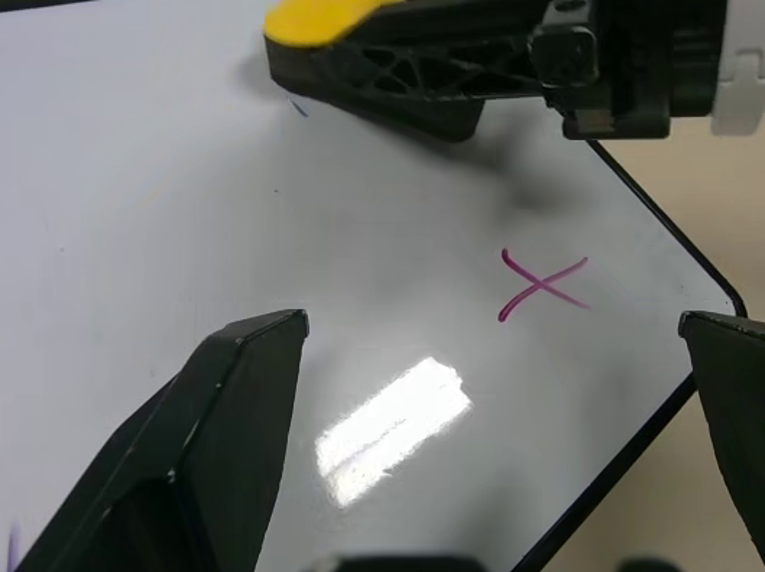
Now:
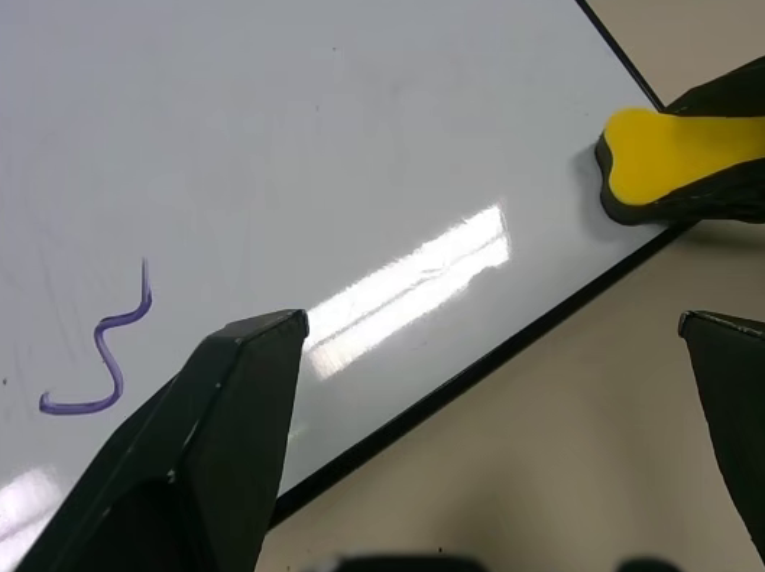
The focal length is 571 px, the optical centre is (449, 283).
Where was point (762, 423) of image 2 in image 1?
on the gripper
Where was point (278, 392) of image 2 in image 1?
on the gripper
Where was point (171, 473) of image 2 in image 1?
on the gripper
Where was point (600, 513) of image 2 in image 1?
out of view
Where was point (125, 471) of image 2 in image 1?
on the gripper
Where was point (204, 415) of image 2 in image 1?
on the gripper
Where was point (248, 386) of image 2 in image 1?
on the gripper
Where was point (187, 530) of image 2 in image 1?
on the gripper
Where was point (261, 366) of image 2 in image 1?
on the gripper
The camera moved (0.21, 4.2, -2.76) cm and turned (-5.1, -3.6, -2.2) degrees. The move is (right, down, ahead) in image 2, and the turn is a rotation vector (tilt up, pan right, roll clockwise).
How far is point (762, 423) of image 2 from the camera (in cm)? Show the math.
In image 1: it moves with the camera, so can't triangulate
Depth ≈ 7.9 cm
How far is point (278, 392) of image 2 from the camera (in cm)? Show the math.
In image 1: it moves with the camera, so can't triangulate
Depth ≈ 9.0 cm
